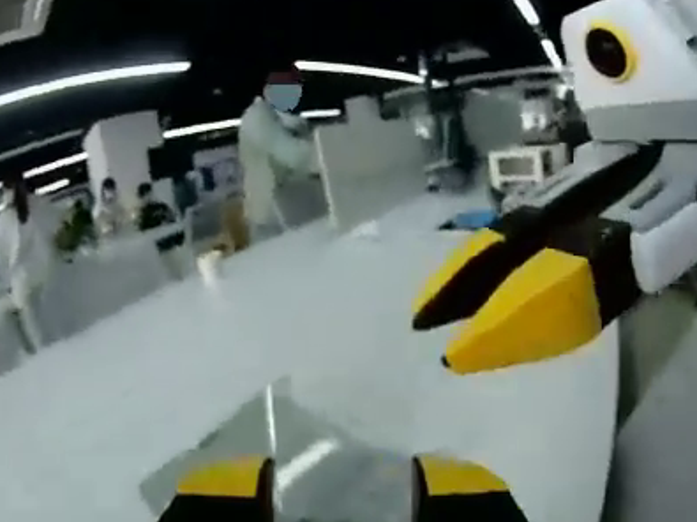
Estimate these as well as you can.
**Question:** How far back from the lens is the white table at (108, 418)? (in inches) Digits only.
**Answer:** 17.6

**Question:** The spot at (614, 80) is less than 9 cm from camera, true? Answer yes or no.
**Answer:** No

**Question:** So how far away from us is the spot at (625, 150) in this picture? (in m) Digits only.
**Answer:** 0.130

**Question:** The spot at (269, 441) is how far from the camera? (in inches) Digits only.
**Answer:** 11.3

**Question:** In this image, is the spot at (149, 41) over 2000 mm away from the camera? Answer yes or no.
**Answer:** Yes

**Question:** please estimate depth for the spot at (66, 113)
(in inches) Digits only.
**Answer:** 150.1

